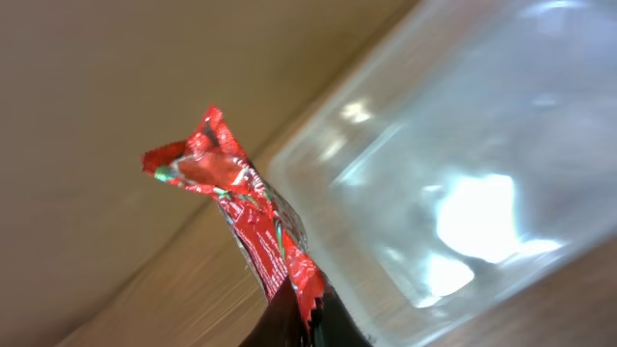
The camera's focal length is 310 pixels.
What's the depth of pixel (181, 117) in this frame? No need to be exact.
~33 cm

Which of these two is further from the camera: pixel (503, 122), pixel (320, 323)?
pixel (503, 122)

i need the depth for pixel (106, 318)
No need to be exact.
~57 cm

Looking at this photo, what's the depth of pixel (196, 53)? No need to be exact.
~28 cm

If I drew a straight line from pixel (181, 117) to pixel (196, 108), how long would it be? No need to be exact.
~2 cm

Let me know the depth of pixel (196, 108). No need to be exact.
~33 cm

